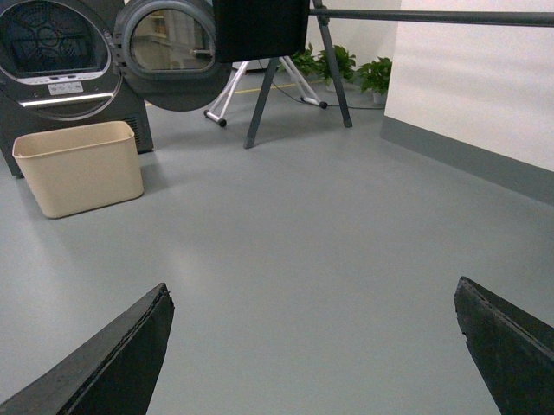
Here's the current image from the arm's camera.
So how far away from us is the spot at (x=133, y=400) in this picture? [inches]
3.1 inches

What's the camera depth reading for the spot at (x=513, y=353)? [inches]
3.0 inches

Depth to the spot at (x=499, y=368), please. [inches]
3.2 inches

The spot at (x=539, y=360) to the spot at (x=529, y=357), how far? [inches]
0.1 inches

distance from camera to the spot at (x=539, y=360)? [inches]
2.8 inches

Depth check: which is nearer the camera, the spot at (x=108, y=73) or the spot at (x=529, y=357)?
The spot at (x=529, y=357)

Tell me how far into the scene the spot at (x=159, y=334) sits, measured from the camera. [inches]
3.6 inches

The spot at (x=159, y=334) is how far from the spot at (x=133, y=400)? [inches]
0.6 inches

